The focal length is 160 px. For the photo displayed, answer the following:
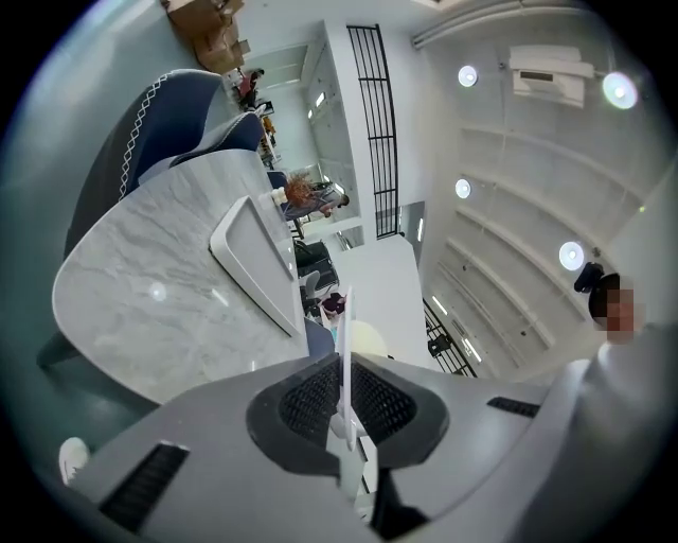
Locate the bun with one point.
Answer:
(369, 340)

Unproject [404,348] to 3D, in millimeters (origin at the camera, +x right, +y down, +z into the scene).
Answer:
(1147, 1352, 2668)

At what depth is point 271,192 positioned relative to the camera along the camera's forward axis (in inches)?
32.85

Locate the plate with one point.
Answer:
(344, 325)

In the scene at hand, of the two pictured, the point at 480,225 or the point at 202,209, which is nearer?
the point at 202,209

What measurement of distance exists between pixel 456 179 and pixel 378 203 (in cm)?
284.2

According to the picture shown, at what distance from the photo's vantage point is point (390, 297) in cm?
341.5

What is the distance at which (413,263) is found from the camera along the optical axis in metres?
3.99

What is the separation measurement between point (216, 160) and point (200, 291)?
333 mm

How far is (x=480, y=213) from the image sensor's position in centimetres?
389.2

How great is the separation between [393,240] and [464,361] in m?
4.07

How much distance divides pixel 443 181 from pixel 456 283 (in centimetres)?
380.3

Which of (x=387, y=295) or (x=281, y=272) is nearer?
(x=281, y=272)

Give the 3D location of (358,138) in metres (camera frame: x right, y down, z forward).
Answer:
(0.422, -3.292, 3.194)

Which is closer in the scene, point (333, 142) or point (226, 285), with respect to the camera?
point (226, 285)

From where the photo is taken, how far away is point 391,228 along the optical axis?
5.17m

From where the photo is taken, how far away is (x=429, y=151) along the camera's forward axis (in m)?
3.59

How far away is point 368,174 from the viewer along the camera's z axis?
151.01 inches

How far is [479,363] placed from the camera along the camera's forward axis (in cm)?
426.3
